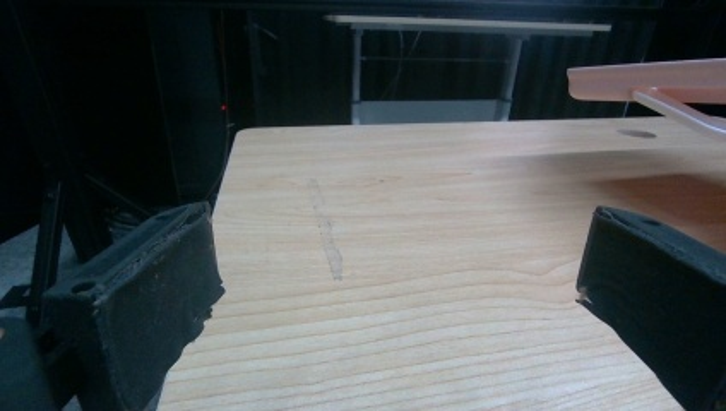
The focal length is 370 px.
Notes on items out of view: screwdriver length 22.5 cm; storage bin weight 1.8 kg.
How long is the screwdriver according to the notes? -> The screwdriver is 22.5 cm long according to the notes.
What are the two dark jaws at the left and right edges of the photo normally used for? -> They are normally used for gripping and holding objects.
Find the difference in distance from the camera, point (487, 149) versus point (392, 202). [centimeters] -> 13 cm
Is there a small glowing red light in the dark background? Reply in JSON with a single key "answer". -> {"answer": "yes"}
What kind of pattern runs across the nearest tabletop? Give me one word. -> Woodgrain
